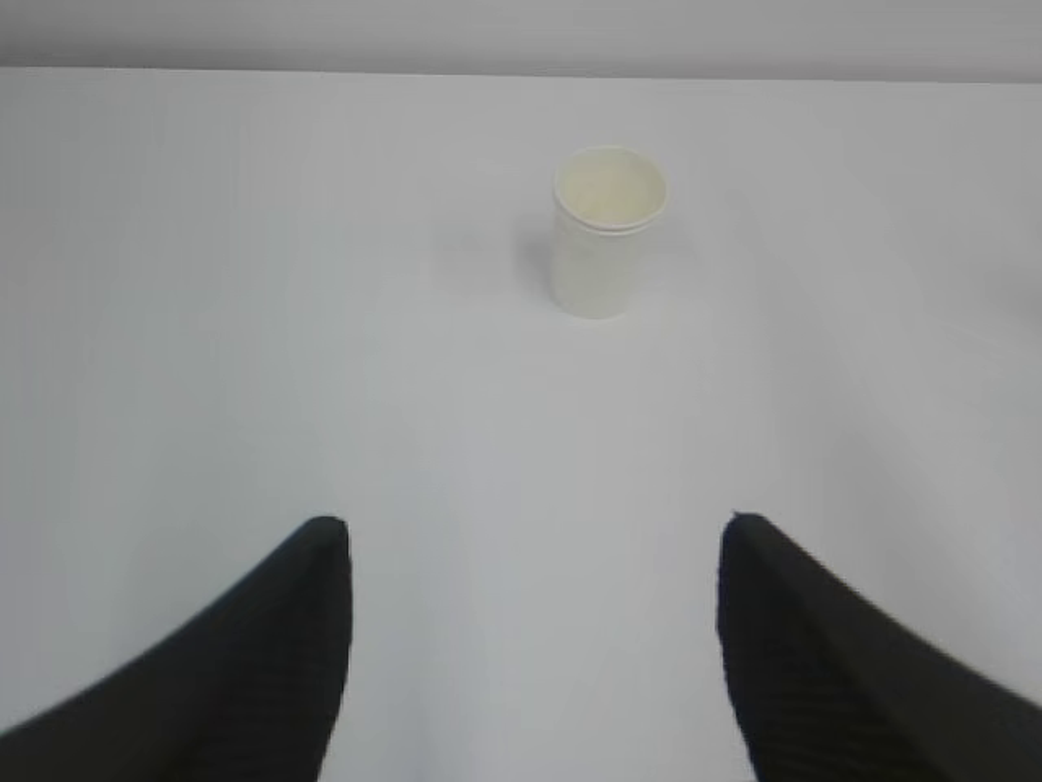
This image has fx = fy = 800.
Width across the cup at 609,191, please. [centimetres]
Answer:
5.4 centimetres
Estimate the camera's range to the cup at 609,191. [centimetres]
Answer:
50.9 centimetres
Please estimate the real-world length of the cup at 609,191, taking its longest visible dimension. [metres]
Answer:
0.104 metres
